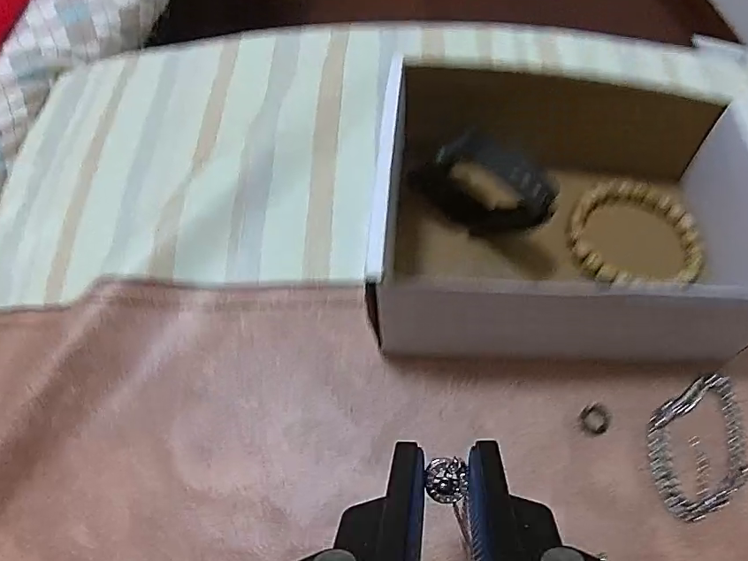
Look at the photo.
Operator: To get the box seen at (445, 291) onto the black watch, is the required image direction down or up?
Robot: Up
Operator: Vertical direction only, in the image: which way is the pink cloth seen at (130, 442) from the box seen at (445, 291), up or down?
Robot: Down
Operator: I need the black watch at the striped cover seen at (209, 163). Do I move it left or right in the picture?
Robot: Left
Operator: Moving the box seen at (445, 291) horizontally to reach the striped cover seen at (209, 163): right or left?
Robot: Left
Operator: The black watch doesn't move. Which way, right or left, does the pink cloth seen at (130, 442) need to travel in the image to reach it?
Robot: Right
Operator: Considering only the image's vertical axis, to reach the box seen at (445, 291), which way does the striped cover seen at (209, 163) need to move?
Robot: Down
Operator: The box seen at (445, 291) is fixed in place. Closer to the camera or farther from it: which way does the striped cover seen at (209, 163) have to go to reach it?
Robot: Closer
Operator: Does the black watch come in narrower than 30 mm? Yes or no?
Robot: No
